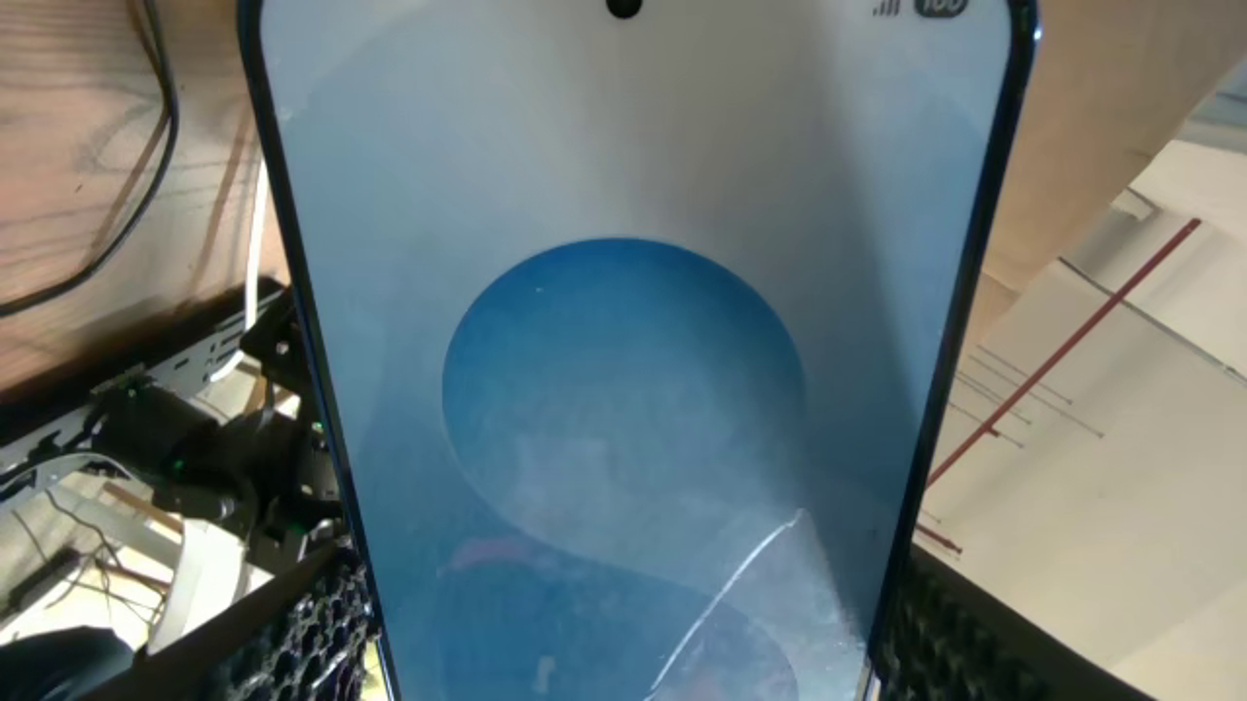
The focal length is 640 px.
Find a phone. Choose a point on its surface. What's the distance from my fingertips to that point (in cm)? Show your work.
Where the fingertips would meet: pixel (621, 575), depth ≈ 9.5 cm
Phone: pixel (638, 203), depth ≈ 6.7 cm
Ahead = object depth - fingertip depth = 6.7 - 9.5 = -2.8 cm
Right of the fingertips ≈ 0.2 cm
Down from the fingertips ≈ -4.9 cm
Total distance = sqrt(ahead^2 + right^2 + down^2) = sqrt((-2.8)^2 + 0.2^2 + (-4.9)^2) = 5.6 cm
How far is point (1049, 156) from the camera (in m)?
0.759
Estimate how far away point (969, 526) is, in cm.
268.7
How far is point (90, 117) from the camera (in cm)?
35.3
